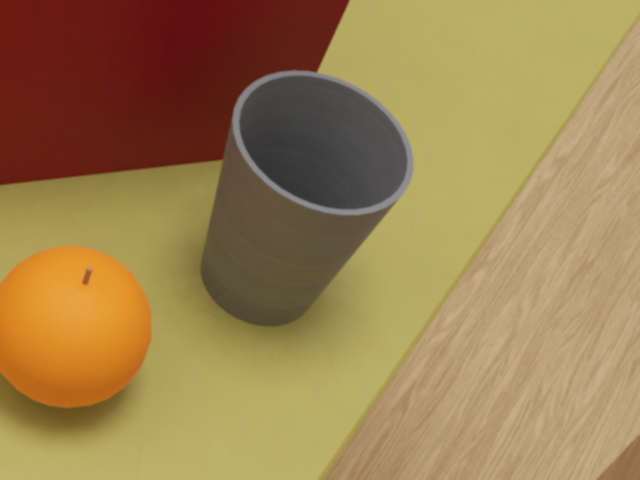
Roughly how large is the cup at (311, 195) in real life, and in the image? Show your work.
Actual size ≈ 12.2 cm
Edge pixels: (283, 324), (337, 78)
Size in the image = √((337 - 283)² + (324 - 78)²) = 252 px
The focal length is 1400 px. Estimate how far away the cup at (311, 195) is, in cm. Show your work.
Depth = focal length × actual size / size in the image = 1400 × 12.2 / 252 = 67.8 cm
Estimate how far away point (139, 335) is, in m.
0.59
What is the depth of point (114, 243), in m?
0.68
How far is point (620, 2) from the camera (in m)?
0.95
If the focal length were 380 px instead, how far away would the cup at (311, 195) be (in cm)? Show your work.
Depth = focal length × actual size / size in the image = 380 × 12.2 / 252 = 18.4 cm
